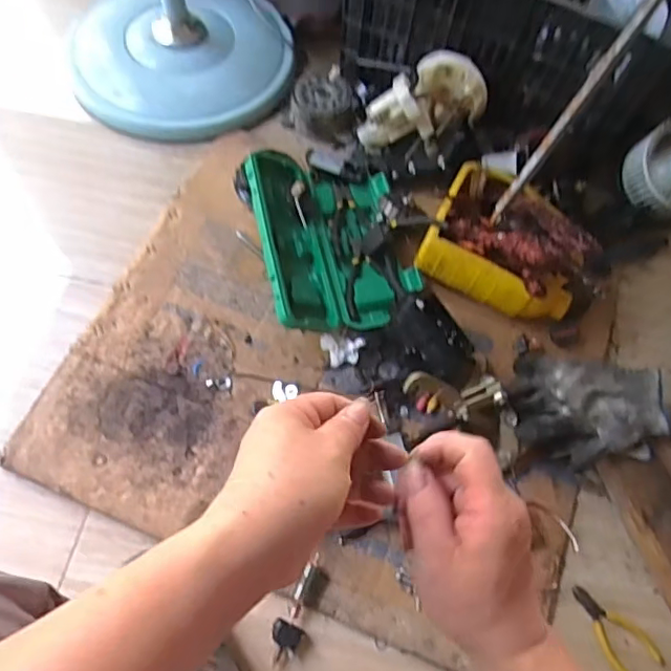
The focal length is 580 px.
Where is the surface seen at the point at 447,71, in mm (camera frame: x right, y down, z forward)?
(170, -402, 890)

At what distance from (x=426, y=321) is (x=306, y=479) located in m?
0.511

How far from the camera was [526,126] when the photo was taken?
93.1 centimetres

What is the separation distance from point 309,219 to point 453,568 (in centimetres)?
64.6

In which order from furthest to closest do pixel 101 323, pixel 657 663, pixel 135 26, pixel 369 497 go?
1. pixel 135 26
2. pixel 101 323
3. pixel 657 663
4. pixel 369 497

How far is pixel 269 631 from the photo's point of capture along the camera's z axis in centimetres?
65.9

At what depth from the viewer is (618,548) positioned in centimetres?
74.1

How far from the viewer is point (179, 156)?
0.948 meters

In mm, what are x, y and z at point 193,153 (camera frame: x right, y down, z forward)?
(-233, -298, 955)

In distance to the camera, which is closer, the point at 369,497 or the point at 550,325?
the point at 369,497

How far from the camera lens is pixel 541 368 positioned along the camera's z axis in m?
0.786

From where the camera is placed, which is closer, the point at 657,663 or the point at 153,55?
the point at 657,663

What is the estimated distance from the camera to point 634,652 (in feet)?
2.258

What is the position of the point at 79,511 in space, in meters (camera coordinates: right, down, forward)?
(-0.313, 0.215, 0.713)

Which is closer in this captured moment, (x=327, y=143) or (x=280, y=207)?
(x=280, y=207)

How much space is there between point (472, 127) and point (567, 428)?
0.488 metres

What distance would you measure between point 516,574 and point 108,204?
79.4 cm

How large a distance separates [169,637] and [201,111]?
2.978 feet

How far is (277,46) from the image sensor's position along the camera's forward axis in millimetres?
1044

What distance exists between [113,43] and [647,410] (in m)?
1.019

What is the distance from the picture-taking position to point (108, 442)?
0.746 m

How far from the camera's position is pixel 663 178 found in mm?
885

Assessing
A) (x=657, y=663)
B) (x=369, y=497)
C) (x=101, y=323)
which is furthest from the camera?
(x=101, y=323)
